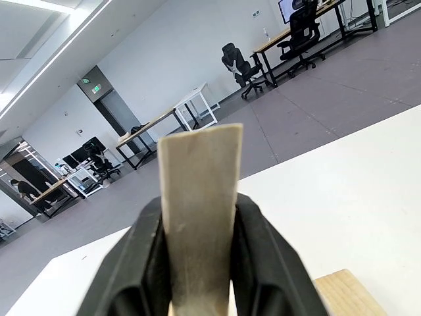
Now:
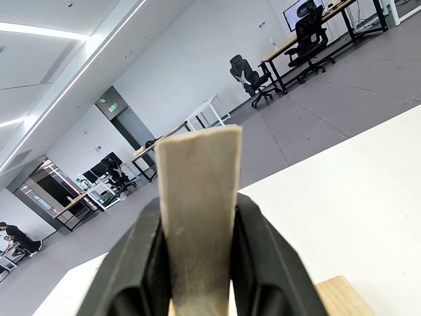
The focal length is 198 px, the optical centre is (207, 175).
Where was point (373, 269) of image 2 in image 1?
[375, 263]
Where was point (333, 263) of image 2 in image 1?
[335, 256]
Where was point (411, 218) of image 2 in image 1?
[410, 215]
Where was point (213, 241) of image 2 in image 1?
moved
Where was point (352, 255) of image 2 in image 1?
[353, 249]
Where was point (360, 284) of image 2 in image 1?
[362, 277]
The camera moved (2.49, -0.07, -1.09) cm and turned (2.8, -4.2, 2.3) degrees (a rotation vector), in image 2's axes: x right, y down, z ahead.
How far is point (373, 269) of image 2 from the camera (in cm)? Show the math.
Match in image 1: (375, 263)
Lens distortion: small
Without the rotation = (375, 263) rotated by (-2.8, 4.2, -2.3) degrees = (410, 274)
Disparity in x = 410 - 373 = 37 px
Pixels from centre = 410 - 207 = 203 px
Depth = (focal length * move right - pixels from centre * move ahead) / disparity = (198 * 2.49 - 203 * (-1.09)) / 37 = (493.02 - (-221.27)) / 37 = 714.29 / 37 = 19.3 cm
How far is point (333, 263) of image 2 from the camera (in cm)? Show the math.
Match in image 1: (335, 256)
Lens distortion: small
Without the rotation = (335, 256) rotated by (-2.8, 4.2, -2.3) degrees = (363, 266)
Disparity in x = 363 - 333 = 30 px
Pixels from centre = 363 - 207 = 156 px
Depth = (focal length * move right - pixels from centre * move ahead) / disparity = (198 * 2.49 - 156 * (-1.09)) / 30 = (493.02 - (-170.04)) / 30 = 663.06 / 30 = 22.1 cm
